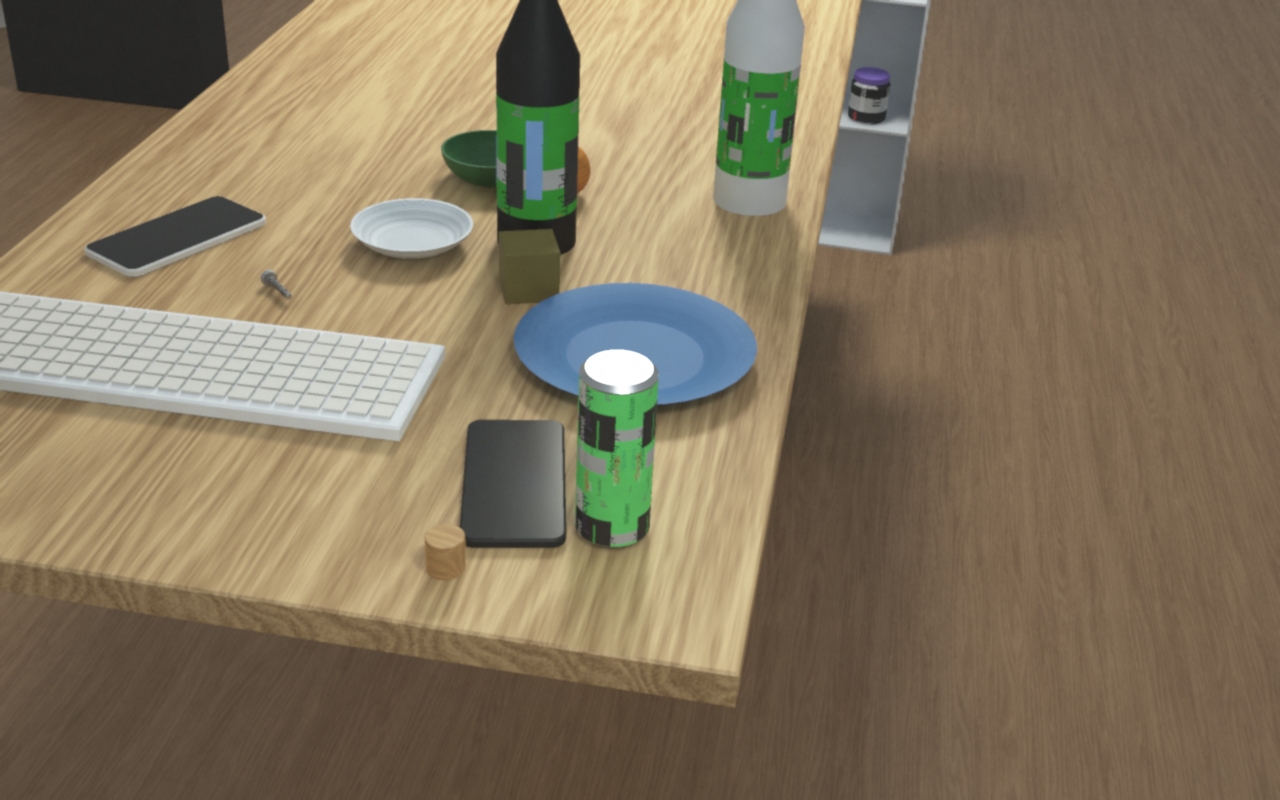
> Estimate the distance between the camera and the plate at [645, 325].
A: 63 cm
B: 15 cm
C: 131 cm
D: 30 cm
C
> Tell me the distance from the viewpoint to the cube at [528, 265].
A: 209 cm
B: 132 cm
B
> Kindly provide the distance between the can at [615, 448] and the cube at [528, 265].
A: 80 cm
B: 37 cm
B
> Report the point-to-point distance between the bolt at [272, 280] and the plate at [645, 325].
A: 15 cm
B: 34 cm
B
> Depth of the spot at [587, 439] from the viewer?
A: 100 cm
B: 193 cm
A
> Is the spot at [227, 286] nearer to the camera than the can at [615, 448], or the other way round?
A: the spot at [227, 286]
B: the can at [615, 448]
B
